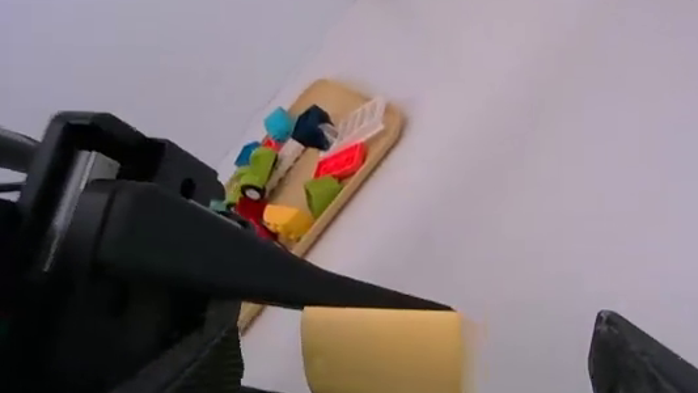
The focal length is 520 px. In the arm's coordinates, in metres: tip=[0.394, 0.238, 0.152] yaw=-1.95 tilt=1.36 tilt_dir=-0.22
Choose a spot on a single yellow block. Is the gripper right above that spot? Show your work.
Single yellow block: at (384, 351)
Going straight down, the gripper lands at: (446, 363)
Error right in the image ~ -0.010 m
Error up in the image ~ 0.003 m
Image right, in the arm's axes = (cos(yaw), sin(yaw)) = (cos(-1.95), sin(-1.95)) = (-0.370, -0.929)
Image up, in the arm's axes = (-sin(yaw), cos(yaw)) = (0.929, -0.370)
Move = error right * image right + error up * image up = -0.010 * (-0.370, -0.929) + 0.003 * (0.929, -0.370) = (0.006, 0.008) m
Goal = tip + move = (0.394, 0.238) + (0.006, 0.008) = (0.400, 0.246) m
Length of the move = sqrt(0.006**2 + 0.008**2) = 0.010 m
Lined up (within 0.02 m)? 0.010 < 0.02, so yes
